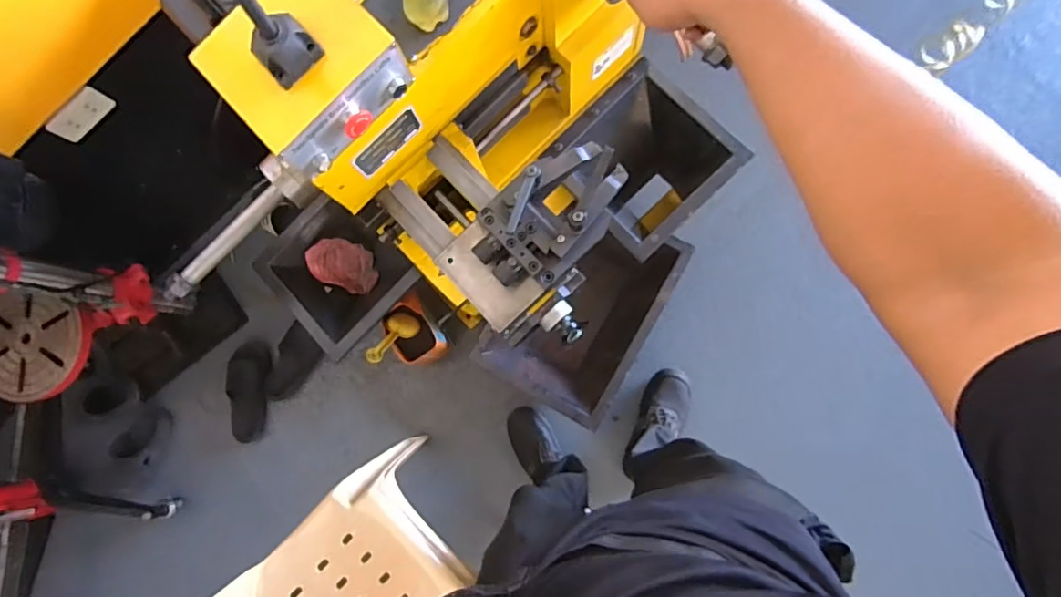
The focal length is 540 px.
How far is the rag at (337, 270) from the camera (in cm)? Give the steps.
Opposite edges: (306, 268), (376, 268)
Physical span across the line of sight ≈ 15.5 cm
Span in the image = 376 - 306 = 70 px
Depth = focal length * physical span / span in the image = 540 * 15.5 / 70 = 119.6 cm
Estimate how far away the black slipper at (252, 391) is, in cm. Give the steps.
Opposite edges: (253, 338), (242, 444)
Physical span across the line of sight ≈ 30.0 cm
Span in the image = sqrt((253 - 242)^2 + (444 - 338)^2) = 107 px
Depth = focal length * physical span / span in the image = 540 * 30.0 / 107 = 151.4 cm
